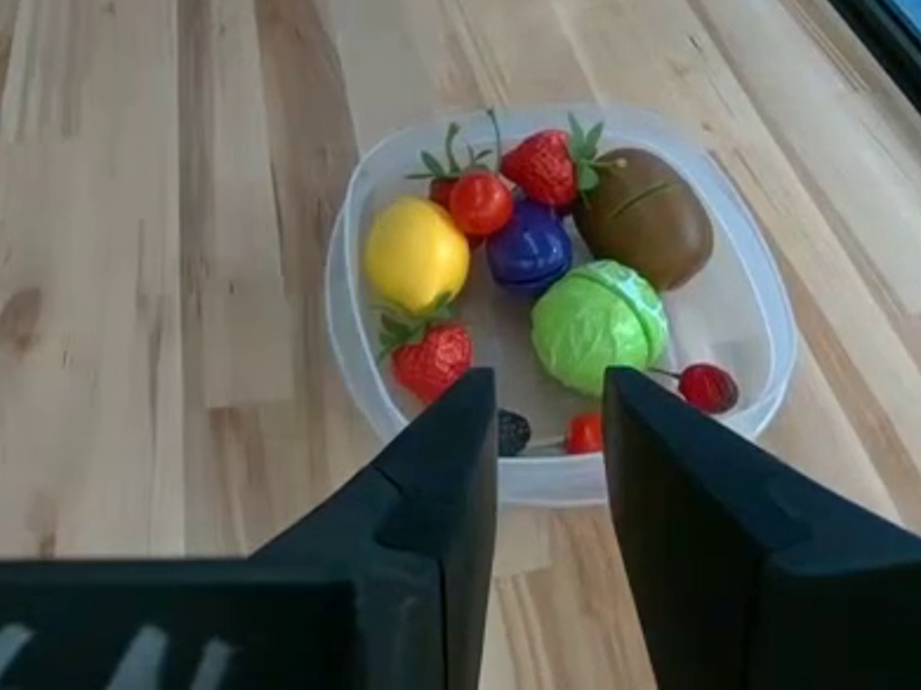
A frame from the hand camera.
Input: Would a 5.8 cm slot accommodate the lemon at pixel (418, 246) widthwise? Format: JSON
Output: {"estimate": true}
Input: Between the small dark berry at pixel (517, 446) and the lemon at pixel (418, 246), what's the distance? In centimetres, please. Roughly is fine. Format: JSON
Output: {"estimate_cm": 9}
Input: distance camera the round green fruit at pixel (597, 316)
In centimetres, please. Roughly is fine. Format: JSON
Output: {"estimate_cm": 29}
